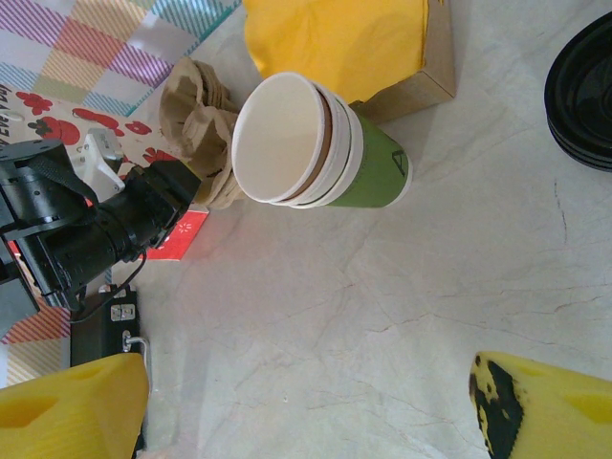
Q1. Depth of the spot at pixel (104,372) from the viewer?
A1. 7.9 centimeters.

Q2. How far does the camera sit from the yellow-topped box at (335,38)?
A2. 36.3 centimeters.

Q3. Quick one: depth of the spot at pixel (297,400)?
A3. 41.1 centimeters.

Q4. Give me the direct distance from the spot at pixel (494,286) to the yellow-topped box at (335,38).
A4. 26.8 centimeters.

Q5. How much distance separates the camera from the spot at pixel (503,178)?
A5. 28.4 centimeters.

Q6. How much distance separates the camera from the spot at pixel (46,83)?
A6. 71.7 centimeters.

